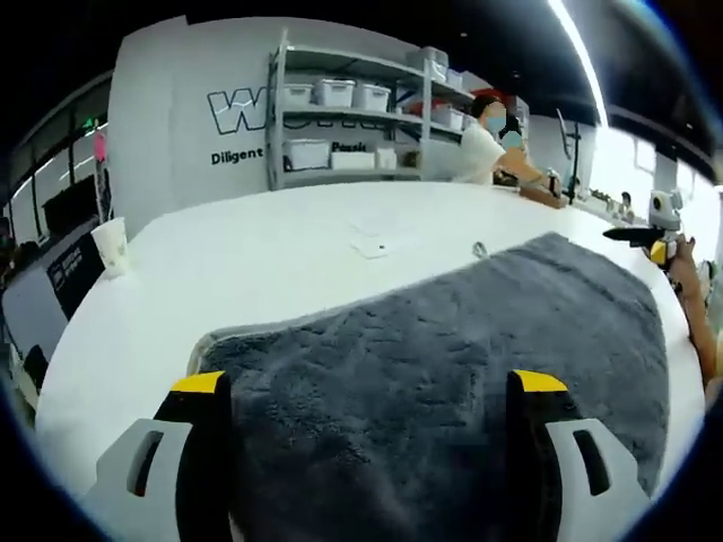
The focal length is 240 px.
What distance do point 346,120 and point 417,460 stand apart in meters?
2.85

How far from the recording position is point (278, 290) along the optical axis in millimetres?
225

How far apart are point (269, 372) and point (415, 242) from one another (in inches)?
10.90

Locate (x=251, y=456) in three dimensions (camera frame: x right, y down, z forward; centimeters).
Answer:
(-5.7, 9.3, 8.2)

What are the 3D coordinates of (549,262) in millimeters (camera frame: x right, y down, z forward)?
(296, -13, 305)

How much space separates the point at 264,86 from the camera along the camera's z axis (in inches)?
66.16

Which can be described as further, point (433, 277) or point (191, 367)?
point (433, 277)

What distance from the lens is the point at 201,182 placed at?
1779 millimetres

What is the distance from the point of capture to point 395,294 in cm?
22.4

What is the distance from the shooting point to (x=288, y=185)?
2168mm

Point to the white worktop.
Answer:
[260,260]

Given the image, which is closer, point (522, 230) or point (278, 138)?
point (522, 230)

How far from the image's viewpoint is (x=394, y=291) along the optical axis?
0.23 meters

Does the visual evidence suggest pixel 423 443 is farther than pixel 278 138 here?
No

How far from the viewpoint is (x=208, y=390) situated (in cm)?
7.7

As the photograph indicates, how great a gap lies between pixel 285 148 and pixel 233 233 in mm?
1918

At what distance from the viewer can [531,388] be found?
7.1 centimetres

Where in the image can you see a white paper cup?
(111, 243)

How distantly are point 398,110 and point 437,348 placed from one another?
2.76 meters
